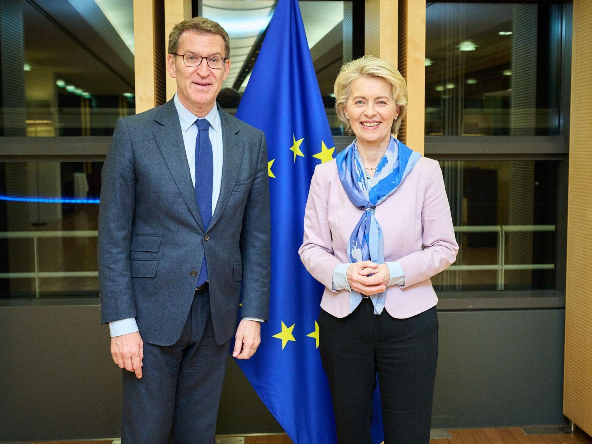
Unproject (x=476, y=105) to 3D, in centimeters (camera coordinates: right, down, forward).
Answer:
(107, -69, 344)

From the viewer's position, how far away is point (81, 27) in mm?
3220

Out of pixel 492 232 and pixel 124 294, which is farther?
pixel 492 232

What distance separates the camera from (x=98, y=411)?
3.18 meters

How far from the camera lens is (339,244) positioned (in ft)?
6.66

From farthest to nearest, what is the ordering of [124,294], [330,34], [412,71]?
1. [330,34]
2. [412,71]
3. [124,294]

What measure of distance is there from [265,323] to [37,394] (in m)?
1.56

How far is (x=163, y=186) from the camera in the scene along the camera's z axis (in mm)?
1816

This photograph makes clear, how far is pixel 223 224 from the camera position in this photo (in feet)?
6.17

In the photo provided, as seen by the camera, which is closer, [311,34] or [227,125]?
[227,125]

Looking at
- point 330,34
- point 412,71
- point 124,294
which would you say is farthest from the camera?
point 330,34

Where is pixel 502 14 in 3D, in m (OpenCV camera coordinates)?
(1.22, -1.23, 3.43)

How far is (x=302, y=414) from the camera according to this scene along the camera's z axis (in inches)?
95.7

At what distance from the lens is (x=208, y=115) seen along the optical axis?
1.94 meters

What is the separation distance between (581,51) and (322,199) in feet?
6.47

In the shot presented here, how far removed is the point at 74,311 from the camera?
10.3 ft

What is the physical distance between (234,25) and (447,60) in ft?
4.13

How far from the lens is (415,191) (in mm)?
1974

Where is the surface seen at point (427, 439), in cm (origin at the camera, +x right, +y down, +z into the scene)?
(46, 75, 201)

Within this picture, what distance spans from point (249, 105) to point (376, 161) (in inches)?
25.9

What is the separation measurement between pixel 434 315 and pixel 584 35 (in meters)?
2.01

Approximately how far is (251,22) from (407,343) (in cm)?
214
